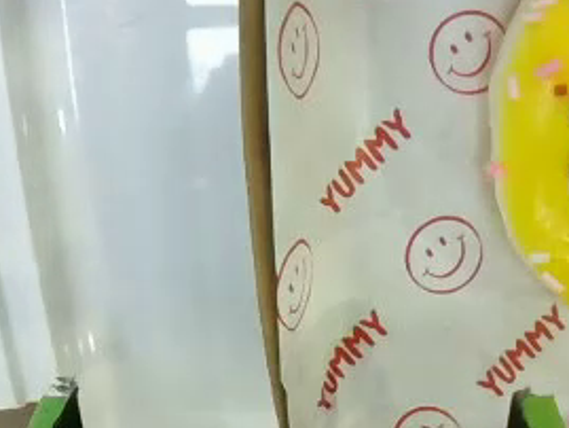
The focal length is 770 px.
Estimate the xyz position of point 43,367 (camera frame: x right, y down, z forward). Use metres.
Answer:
(-0.052, 0.034, 0.159)

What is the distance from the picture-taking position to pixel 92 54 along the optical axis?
0.504 ft

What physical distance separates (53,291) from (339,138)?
0.225 ft

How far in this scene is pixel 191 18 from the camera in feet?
0.501

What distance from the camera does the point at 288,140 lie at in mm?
142

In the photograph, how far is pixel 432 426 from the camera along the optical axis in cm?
17.0

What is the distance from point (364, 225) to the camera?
16.6 cm

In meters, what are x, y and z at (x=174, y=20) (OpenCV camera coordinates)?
(-0.022, -0.040, 0.153)

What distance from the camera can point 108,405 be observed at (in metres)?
0.176

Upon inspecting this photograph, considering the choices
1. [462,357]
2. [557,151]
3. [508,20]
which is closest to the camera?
[557,151]

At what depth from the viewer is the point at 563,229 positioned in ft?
0.454

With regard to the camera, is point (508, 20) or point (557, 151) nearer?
point (557, 151)

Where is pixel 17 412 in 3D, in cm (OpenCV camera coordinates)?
(-7.0, 5.3, 19.1)

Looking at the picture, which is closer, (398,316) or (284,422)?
(284,422)

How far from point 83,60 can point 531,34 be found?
9.0 cm

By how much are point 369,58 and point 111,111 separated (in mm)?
55

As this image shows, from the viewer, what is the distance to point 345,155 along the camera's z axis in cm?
16.0

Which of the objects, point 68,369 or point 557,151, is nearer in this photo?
point 557,151

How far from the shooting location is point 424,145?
16.2cm

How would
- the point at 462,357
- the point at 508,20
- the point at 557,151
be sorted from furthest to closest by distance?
the point at 462,357
the point at 508,20
the point at 557,151

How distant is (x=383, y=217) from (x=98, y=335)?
0.070 meters

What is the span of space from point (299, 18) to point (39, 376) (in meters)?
0.093

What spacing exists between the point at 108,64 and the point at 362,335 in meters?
0.082
